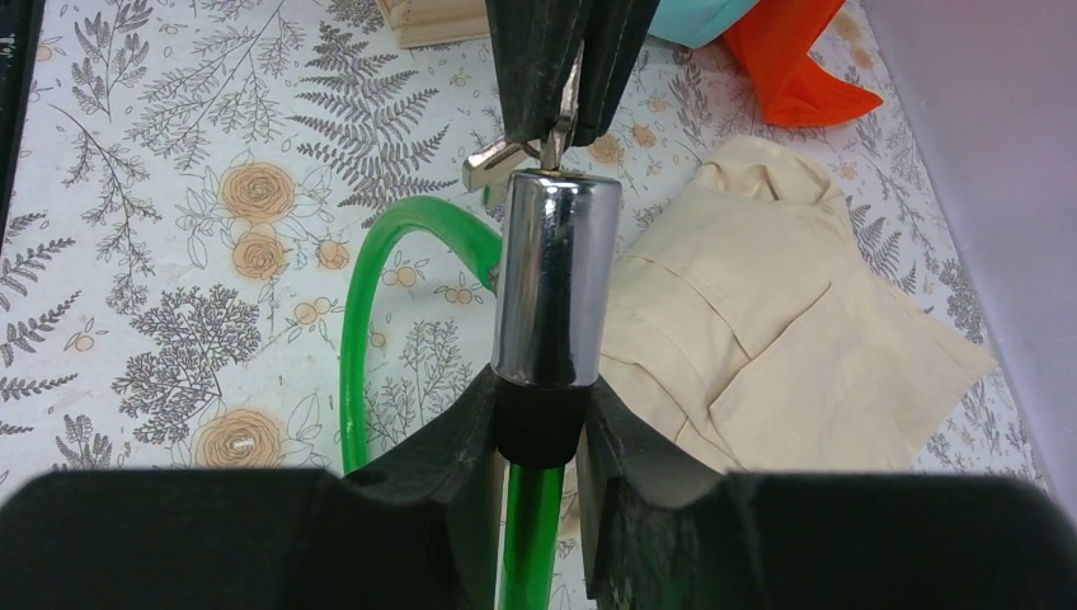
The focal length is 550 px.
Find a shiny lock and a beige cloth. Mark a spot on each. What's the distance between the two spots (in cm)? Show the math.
Shiny lock: pixel (563, 209), depth: about 9.4 cm
Beige cloth: pixel (779, 361), depth: about 31.7 cm
Difference in the image plane: about 14.1 cm
Depth difference = 31.7 - 9.4 = 22.3 cm
Distance = sqrt(difference in the image plane^2 + depth difference^2) = sqrt(14.1^2 + 22.3^2) = 26.4 cm
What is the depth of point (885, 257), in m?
0.477
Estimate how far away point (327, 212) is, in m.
0.329
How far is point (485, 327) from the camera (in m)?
0.338
